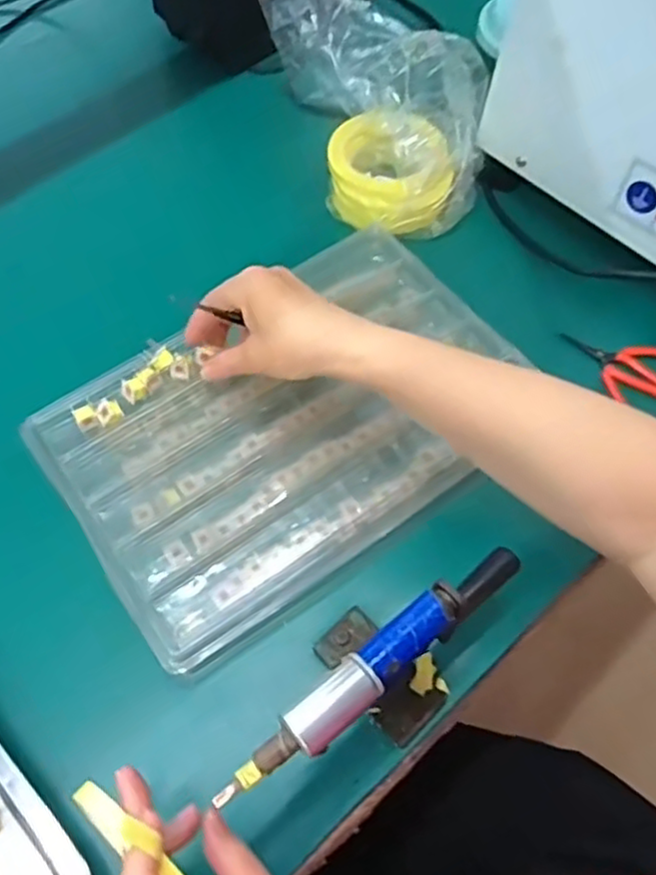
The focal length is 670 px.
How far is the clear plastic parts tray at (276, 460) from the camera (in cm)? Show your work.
Opposite edges: (98, 563), (485, 321)
Real span ≈ 33.0 cm
Span in pixels = sqrt((485 - 98)^2 + (563 - 321)^2) = 456 px
Depth = focal length * real span / span in pixels = 670 * 33.0 / 456 = 48.5 cm
